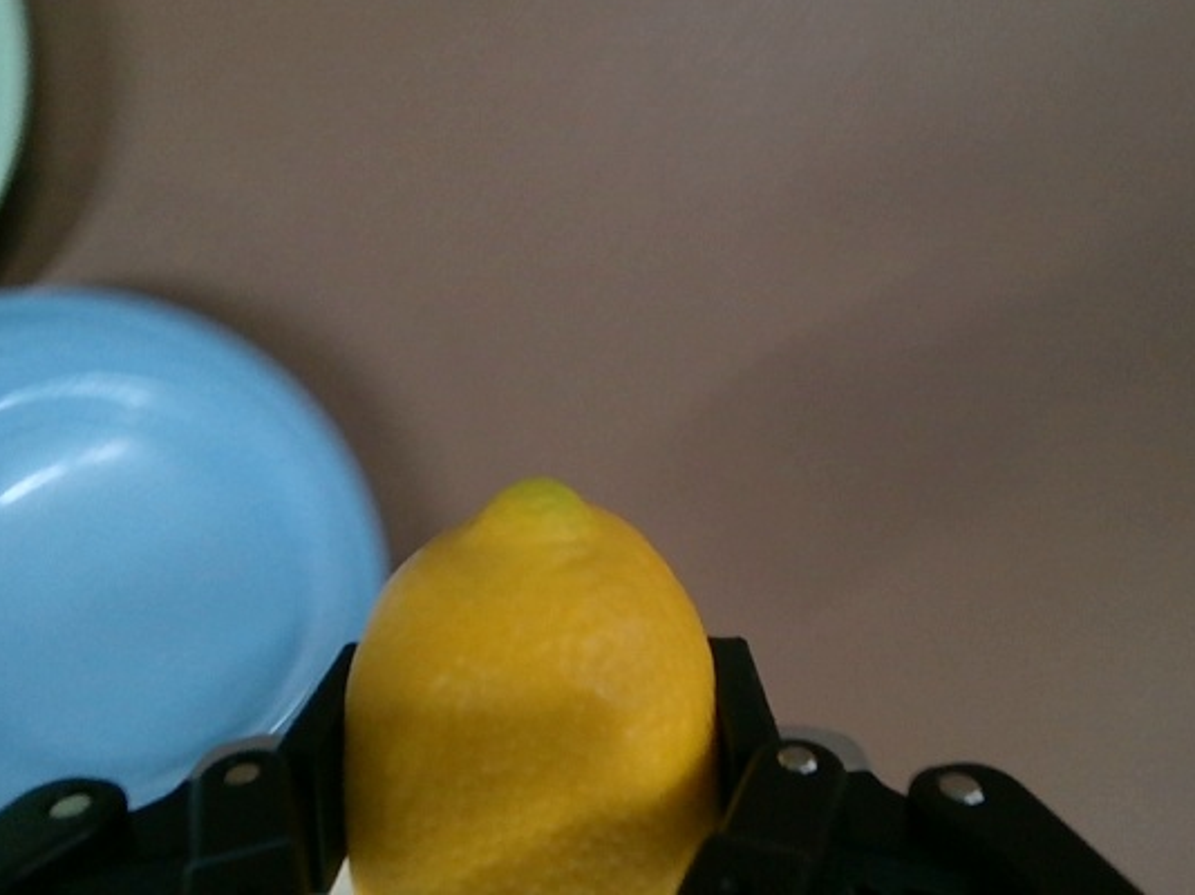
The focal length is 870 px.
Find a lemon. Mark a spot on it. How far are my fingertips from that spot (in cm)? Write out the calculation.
Where the fingertips would meet: at (543, 676), depth ≈ 16.4 cm
Lemon: at (533, 681), depth ≈ 11.5 cm
Forward = object depth - fingertip depth = 11.5 - 16.4 = -4.9 cm
Right of the fingertips ≈ 0.2 cm
Down from the fingertips ≈ -1.7 cm
Distance = sqrt(forward^2 + right^2 + down^2) = sqrt((-4.9)^2 + 0.2^2 + (-1.7)^2) = 5.2 cm
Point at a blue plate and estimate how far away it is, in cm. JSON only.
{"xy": [135, 553], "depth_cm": 28.0}
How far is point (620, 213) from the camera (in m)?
0.30
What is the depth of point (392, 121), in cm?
28.6
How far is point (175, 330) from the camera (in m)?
0.27
